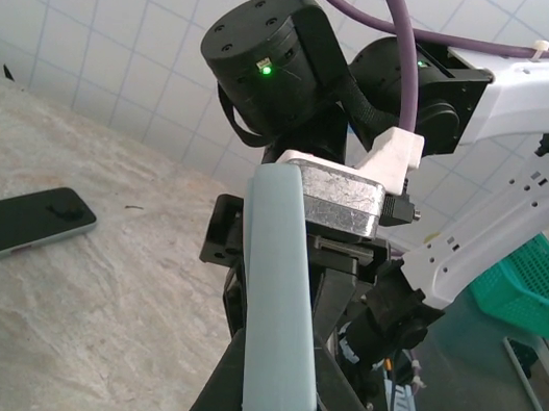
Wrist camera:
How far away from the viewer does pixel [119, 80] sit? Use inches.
27.7 inches
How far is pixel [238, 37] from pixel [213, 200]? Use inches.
18.1 inches
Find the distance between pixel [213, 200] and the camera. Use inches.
26.2 inches
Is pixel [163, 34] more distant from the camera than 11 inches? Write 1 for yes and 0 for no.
1
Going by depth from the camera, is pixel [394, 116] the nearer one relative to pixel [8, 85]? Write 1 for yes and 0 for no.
1
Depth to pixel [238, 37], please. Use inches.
8.7 inches
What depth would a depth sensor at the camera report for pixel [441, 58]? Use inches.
11.1 inches
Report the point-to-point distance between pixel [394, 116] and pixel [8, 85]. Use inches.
24.9 inches
